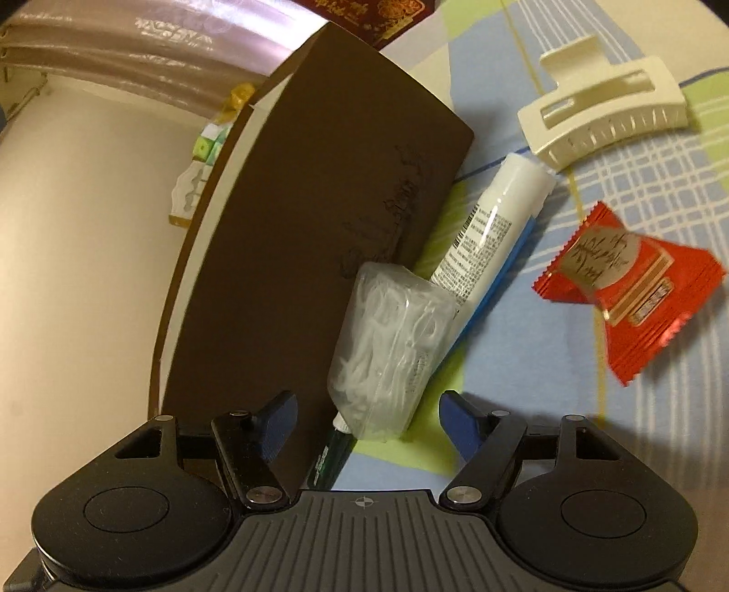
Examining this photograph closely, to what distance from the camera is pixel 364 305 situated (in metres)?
0.17

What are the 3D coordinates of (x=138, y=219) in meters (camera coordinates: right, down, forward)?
(-1.123, -0.477, 1.383)

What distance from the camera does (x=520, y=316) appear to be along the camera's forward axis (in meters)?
0.14

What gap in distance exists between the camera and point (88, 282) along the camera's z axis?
121.9 centimetres

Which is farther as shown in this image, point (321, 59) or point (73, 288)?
point (73, 288)

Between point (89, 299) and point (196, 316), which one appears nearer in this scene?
point (196, 316)

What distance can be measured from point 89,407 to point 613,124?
1.78 m

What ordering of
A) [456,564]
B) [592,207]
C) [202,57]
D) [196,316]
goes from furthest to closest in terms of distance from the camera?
[202,57], [196,316], [592,207], [456,564]

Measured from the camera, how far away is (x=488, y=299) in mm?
155

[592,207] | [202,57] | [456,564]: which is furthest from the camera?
[202,57]

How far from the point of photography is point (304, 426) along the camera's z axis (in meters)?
0.22

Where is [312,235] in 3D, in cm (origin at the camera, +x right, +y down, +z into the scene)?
(-2.6, -4.1, 17.0)

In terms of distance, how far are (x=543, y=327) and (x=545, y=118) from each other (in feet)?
0.32

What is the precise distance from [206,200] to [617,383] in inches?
15.52

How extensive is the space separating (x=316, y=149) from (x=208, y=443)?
0.449 feet

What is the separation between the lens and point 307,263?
175 mm

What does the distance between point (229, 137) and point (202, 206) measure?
0.277 feet

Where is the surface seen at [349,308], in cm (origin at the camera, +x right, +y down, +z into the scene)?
(-0.8, -0.4, 18.5)

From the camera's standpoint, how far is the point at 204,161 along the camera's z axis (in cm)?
126.9

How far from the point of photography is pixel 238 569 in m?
0.04

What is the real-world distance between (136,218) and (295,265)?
1.69m

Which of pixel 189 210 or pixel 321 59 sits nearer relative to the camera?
pixel 321 59

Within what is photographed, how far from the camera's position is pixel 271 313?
0.18 metres
